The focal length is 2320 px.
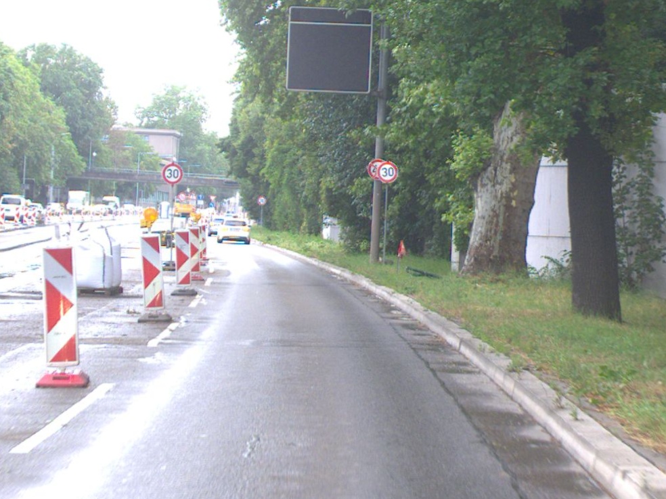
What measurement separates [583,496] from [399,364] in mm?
10775

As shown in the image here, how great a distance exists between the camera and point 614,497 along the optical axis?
41.7 ft

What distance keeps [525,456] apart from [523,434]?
142cm

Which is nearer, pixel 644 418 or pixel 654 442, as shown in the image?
pixel 654 442

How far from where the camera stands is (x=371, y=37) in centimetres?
6558

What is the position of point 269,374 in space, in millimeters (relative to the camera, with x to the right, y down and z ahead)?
(-596, 1163, 21652)

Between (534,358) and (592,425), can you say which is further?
(534,358)

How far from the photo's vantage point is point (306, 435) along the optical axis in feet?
52.3

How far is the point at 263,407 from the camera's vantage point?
60.8ft

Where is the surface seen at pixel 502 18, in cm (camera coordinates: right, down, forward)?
(225, -305, 3073)

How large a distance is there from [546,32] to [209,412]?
14.0 meters

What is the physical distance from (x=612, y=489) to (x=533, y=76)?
58.4 feet

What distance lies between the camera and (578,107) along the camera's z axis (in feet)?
98.1

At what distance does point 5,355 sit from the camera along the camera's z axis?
24.1 meters

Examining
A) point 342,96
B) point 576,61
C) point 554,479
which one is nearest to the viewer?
point 554,479

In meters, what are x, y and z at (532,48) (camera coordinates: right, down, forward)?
(2.62, -2.63, 30.41)

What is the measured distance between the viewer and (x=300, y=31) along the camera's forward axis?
72417mm

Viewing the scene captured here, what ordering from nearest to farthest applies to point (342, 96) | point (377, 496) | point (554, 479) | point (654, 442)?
point (377, 496), point (554, 479), point (654, 442), point (342, 96)

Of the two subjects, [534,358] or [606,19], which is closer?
[534,358]

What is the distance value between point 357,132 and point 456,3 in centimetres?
4259

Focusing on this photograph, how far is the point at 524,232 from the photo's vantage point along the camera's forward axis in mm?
45084

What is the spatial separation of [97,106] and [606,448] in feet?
26.1

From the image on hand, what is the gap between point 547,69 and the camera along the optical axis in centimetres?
3044
